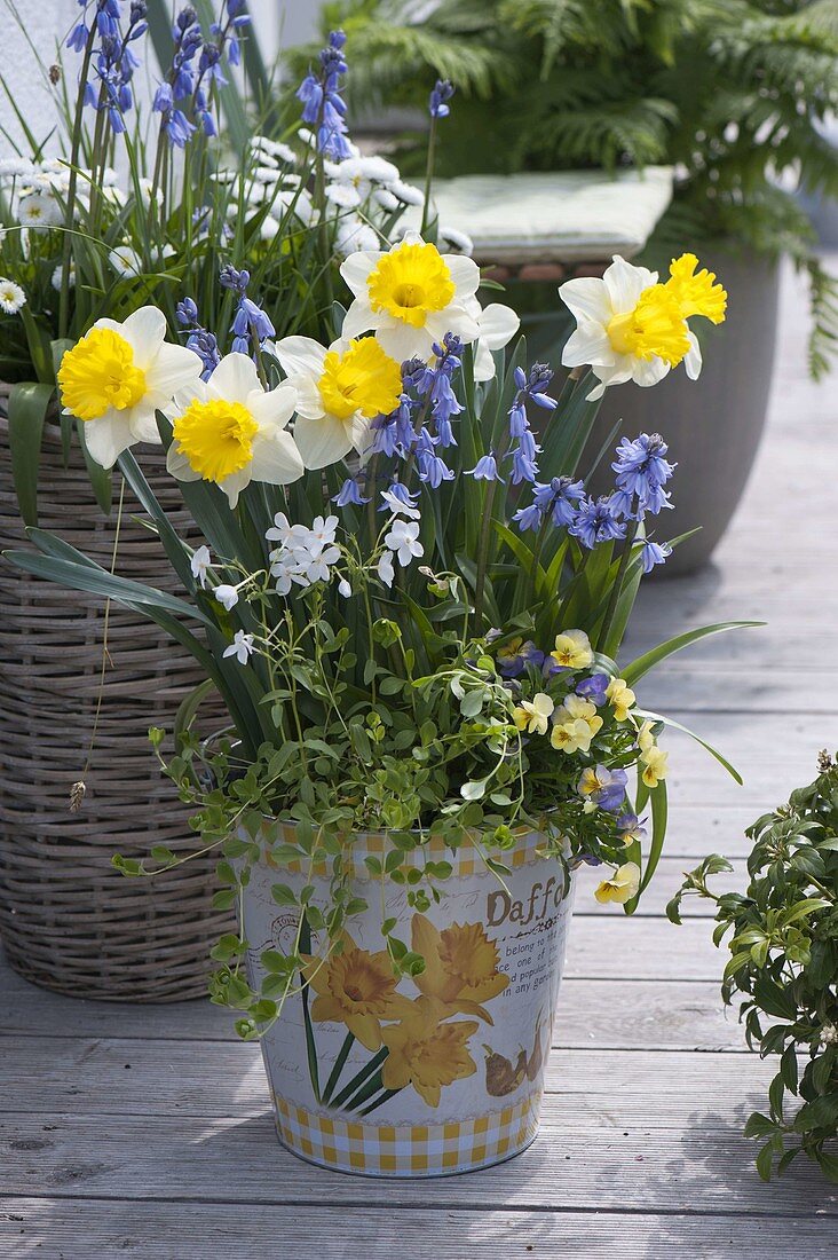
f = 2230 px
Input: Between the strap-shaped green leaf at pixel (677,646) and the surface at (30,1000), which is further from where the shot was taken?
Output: surface at (30,1000)
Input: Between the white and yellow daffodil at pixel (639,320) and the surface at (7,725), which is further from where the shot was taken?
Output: surface at (7,725)
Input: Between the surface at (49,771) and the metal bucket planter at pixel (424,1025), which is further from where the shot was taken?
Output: surface at (49,771)
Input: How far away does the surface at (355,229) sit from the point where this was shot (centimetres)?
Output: 152.6
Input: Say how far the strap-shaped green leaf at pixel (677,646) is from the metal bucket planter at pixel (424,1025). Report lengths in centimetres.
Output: 27.9
